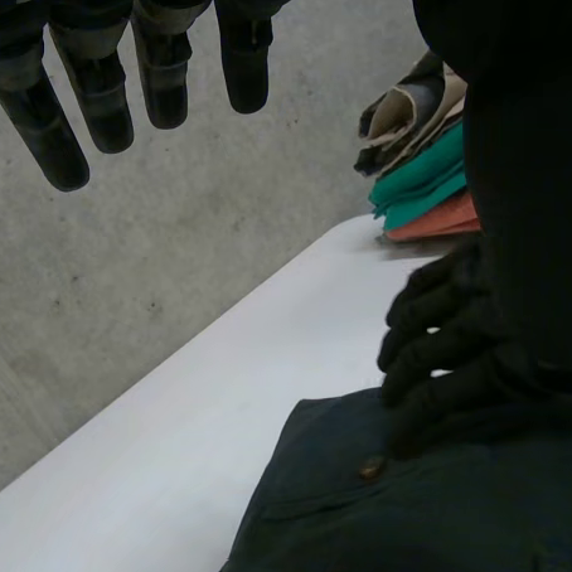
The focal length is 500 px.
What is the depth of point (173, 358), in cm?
71.1
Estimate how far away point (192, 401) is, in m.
0.56
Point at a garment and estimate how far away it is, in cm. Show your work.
Position in the image: (432, 177)
Edge pixels: (412, 161), (440, 202)
Span in the image = √((440 - 412)² + (202 - 161)²) = 50 px
Physical span ≈ 5.8 cm
Distance = focal length × physical span / span in the image = 500 × 5.8 / 50 = 58.0 cm
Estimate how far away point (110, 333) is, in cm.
67.8
